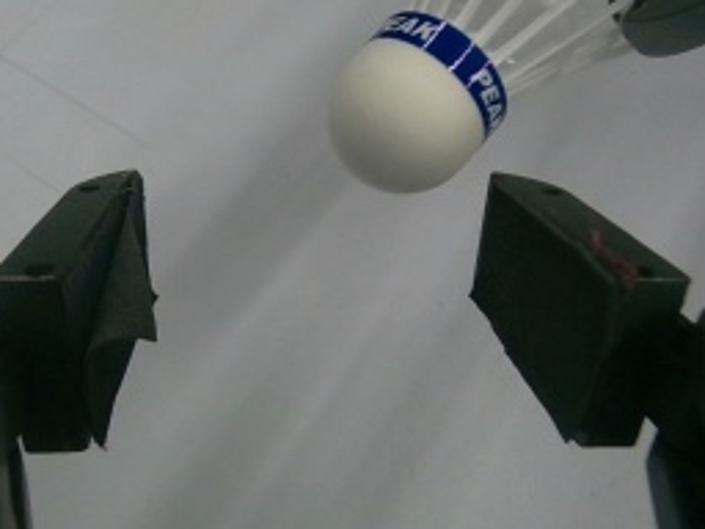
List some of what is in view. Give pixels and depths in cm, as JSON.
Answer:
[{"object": "cork", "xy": [406, 117], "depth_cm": 8.6}]

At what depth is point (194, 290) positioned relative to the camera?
0.18m

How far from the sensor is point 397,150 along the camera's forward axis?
8.9 centimetres

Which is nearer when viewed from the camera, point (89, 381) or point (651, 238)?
point (89, 381)

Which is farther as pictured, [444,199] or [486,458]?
[444,199]

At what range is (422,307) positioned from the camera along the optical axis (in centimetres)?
18.6

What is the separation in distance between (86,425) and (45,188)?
131 mm

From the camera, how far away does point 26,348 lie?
71 mm

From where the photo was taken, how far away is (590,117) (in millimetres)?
223

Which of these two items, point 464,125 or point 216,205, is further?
point 216,205

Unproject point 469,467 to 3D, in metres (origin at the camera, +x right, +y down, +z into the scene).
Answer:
(0.031, 0.055, 0.169)

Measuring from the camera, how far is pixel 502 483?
0.17 meters

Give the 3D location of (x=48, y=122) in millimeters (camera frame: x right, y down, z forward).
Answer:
(-104, -49, 192)

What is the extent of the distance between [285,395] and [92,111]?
0.12 metres

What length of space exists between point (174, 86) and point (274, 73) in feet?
0.12

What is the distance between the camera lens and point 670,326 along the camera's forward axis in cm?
7.7

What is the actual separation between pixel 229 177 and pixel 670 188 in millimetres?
149

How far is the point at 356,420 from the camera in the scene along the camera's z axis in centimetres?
16.9
